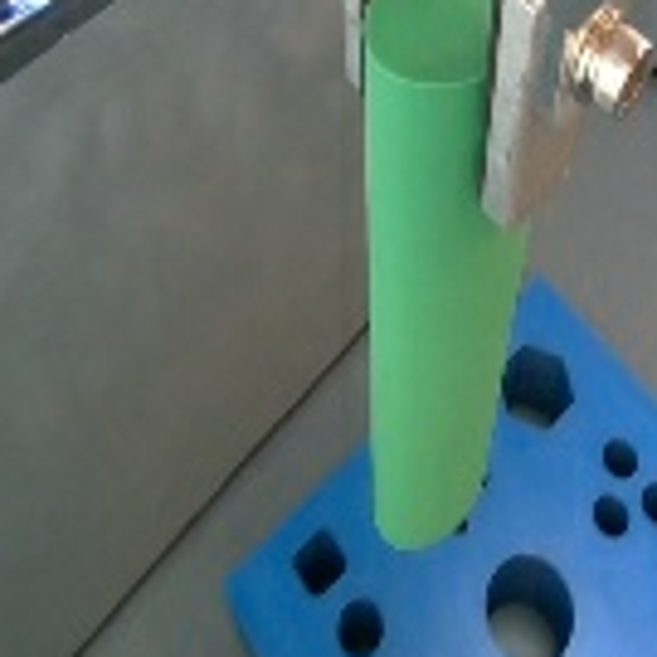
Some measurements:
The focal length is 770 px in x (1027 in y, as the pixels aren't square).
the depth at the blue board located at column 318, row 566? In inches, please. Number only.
16.5
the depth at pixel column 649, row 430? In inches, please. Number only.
15.9
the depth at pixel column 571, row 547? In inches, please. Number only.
15.0
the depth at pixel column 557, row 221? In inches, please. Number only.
21.3
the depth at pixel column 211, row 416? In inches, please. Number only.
18.1
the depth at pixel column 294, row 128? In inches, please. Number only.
18.8
